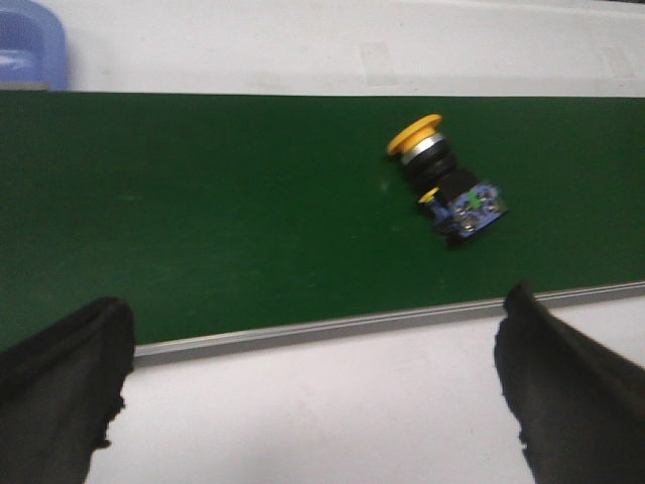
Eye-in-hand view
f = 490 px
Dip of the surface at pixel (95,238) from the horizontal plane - 2°
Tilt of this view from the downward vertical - 25°
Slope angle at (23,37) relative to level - 66°
